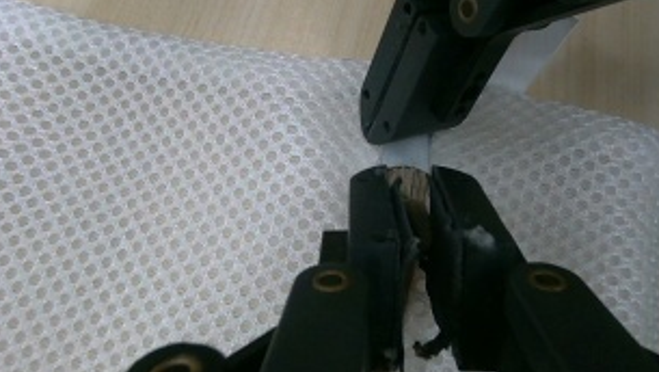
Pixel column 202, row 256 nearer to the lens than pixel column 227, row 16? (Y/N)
Y

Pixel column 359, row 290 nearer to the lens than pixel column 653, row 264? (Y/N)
Y

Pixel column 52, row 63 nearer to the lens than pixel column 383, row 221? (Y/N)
N

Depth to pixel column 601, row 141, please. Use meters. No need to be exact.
0.12 m or so.

